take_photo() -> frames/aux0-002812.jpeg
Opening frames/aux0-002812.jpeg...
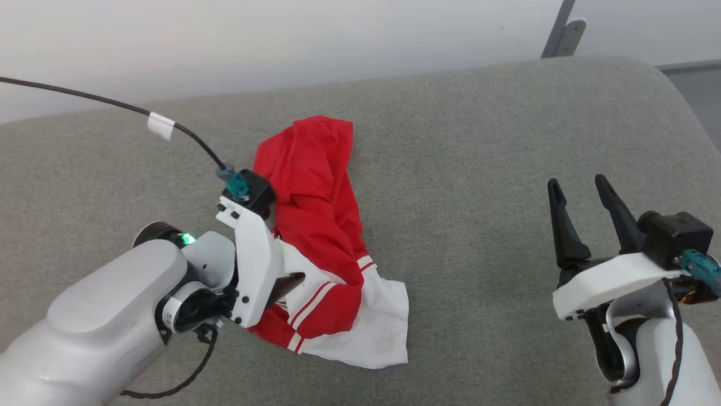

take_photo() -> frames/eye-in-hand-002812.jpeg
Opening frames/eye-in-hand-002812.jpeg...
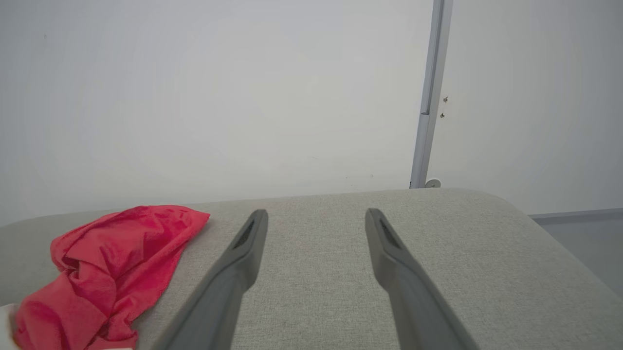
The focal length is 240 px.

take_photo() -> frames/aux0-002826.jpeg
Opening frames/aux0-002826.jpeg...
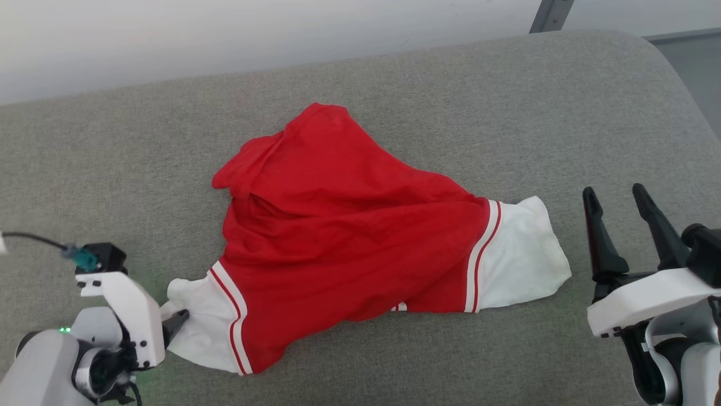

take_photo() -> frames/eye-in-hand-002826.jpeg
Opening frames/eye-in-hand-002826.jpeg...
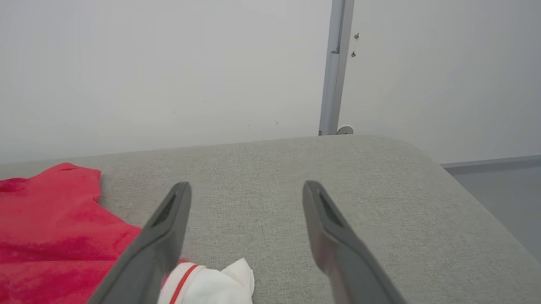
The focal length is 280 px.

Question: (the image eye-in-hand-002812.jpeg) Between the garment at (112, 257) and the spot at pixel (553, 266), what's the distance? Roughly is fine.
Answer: 53 cm

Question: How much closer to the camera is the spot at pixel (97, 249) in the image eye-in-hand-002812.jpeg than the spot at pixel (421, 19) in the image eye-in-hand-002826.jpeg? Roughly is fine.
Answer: 37 cm

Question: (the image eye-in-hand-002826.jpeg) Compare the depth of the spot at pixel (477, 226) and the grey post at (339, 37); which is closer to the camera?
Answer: the spot at pixel (477, 226)

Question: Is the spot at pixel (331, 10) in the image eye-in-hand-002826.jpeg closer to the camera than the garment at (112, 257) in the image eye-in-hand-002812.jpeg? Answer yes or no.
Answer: no

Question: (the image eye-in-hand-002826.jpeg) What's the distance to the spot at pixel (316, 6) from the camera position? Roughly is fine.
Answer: 53 cm

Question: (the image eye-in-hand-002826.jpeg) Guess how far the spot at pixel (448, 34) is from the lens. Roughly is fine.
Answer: 68 cm

